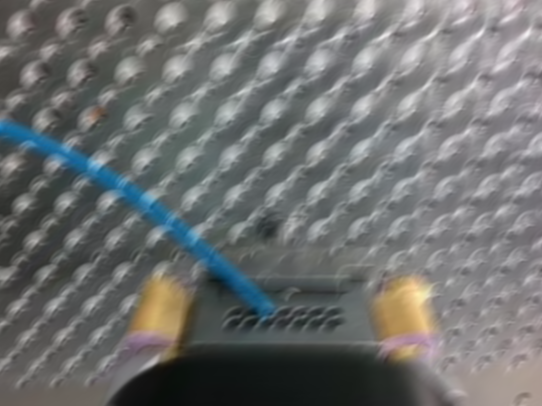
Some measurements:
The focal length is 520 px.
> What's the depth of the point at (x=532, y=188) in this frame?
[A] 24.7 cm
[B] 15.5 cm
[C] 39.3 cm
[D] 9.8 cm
[A] 24.7 cm
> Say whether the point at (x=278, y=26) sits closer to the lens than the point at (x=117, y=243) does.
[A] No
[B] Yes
[B] Yes
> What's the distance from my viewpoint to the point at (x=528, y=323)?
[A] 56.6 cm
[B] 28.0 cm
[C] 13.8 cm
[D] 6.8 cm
[B] 28.0 cm
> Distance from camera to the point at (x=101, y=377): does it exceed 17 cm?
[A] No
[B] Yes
[B] Yes
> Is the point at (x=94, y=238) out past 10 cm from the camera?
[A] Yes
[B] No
[A] Yes
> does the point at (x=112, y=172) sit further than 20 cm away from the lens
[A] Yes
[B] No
[A] Yes
